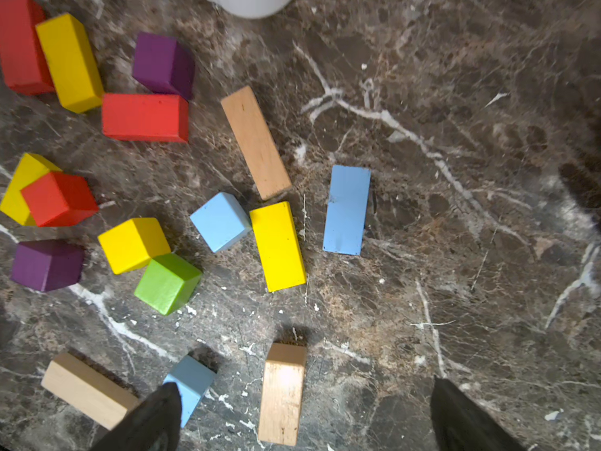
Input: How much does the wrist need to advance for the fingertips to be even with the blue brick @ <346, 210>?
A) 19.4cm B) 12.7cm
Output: B) 12.7cm
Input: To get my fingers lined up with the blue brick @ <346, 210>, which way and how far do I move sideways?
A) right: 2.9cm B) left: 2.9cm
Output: A) right: 2.9cm
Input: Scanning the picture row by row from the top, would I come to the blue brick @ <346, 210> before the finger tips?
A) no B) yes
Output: B) yes
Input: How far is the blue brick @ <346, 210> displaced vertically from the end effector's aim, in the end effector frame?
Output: up: 1.7cm
